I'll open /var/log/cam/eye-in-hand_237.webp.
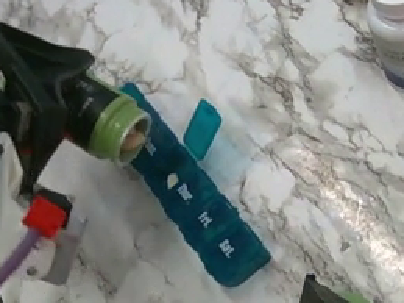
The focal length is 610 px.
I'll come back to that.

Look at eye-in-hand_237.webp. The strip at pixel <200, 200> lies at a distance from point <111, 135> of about 7.6 cm.
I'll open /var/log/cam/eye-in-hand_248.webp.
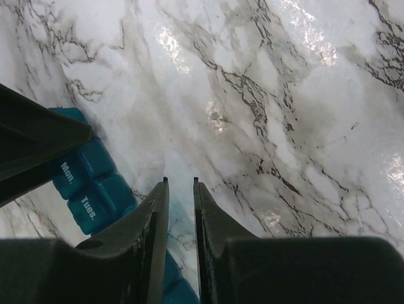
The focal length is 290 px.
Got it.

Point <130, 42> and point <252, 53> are 8.1 cm apart.
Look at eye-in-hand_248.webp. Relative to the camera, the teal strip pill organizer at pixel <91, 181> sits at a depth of 18.9 cm.
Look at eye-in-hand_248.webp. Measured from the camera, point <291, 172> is 16.0 cm away.
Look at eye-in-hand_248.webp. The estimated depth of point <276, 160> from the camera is 16.2 cm.
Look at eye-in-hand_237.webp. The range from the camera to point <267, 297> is 40.1 cm.
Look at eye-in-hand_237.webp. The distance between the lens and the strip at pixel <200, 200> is 42.9 cm.
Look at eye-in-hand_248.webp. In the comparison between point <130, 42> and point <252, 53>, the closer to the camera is point <252, 53>.
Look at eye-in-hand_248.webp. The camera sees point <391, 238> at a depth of 14.7 cm.
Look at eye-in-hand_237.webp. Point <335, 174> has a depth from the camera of 42.2 cm.
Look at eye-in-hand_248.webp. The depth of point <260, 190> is 16.9 cm.
